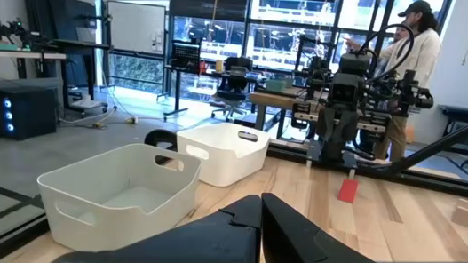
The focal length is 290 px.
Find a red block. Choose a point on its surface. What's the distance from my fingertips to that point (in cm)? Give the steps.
Where the fingertips would meet: at (259, 206), depth: about 11.0 cm
Red block: at (347, 194), depth: about 57.5 cm
Ahead = object depth - fingertip depth = 57.5 - 11.0 = 46.5 cm
Right of the fingertips: about 21.9 cm
Down from the fingertips: about 5.6 cm
Total distance = sqrt(ahead^2 + right^2 + down^2) = sqrt(46.5^2 + 21.9^2 + 5.6^2) = 51.7 cm
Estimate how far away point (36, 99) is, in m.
2.856
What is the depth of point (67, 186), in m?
0.379
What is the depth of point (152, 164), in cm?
49.5
